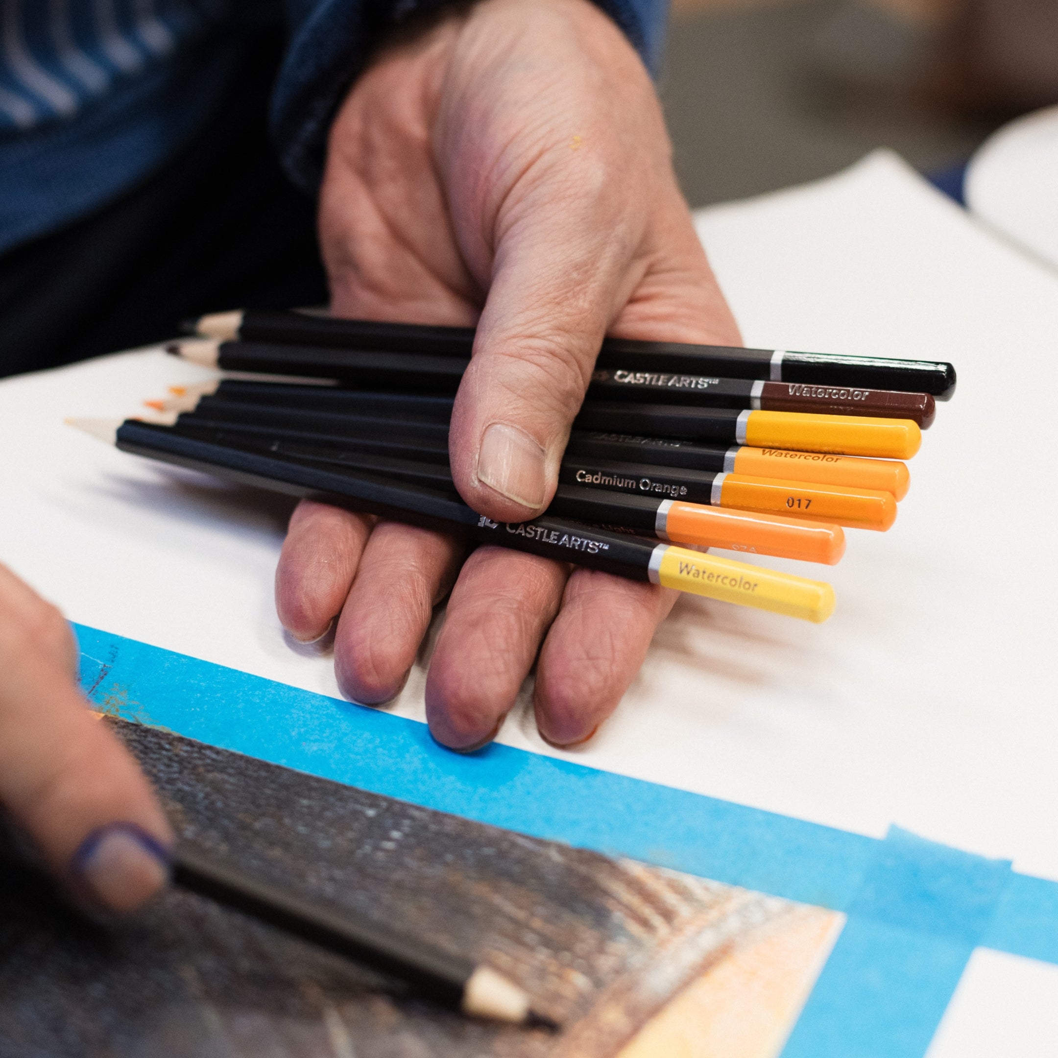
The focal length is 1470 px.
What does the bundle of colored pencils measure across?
about 4.7 cm
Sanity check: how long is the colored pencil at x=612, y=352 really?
about 16.7 cm
